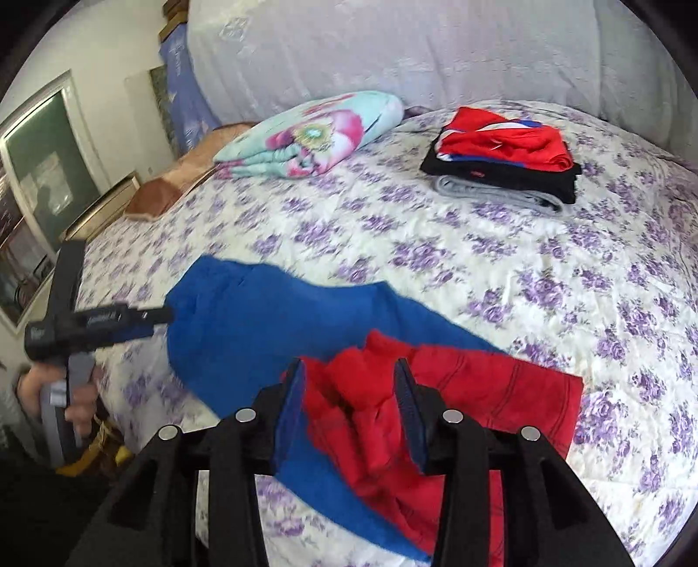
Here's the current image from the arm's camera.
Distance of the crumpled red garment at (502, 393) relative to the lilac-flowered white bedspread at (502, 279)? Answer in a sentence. Between the lilac-flowered white bedspread at (502, 279) and the crumpled red garment at (502, 393), the distance is 0.149 metres.
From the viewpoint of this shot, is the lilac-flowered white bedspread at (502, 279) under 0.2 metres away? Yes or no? no
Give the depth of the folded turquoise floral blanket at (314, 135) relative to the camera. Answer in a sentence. Looking through the camera, the folded turquoise floral blanket at (314, 135) is about 0.478 metres away.
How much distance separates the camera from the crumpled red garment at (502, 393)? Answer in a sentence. The crumpled red garment at (502, 393) has a depth from the camera of 0.166 metres.
